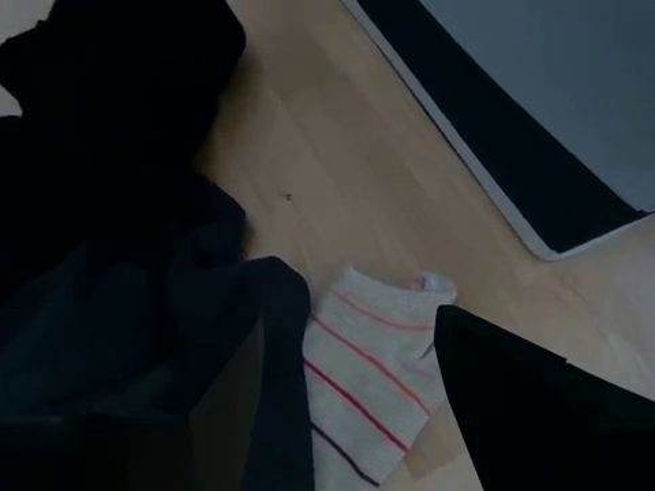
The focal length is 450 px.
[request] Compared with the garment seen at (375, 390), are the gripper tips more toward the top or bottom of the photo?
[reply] top
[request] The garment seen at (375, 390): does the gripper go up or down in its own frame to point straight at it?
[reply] down
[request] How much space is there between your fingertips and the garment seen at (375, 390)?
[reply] 11.8 cm
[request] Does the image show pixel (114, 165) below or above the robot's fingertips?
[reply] above
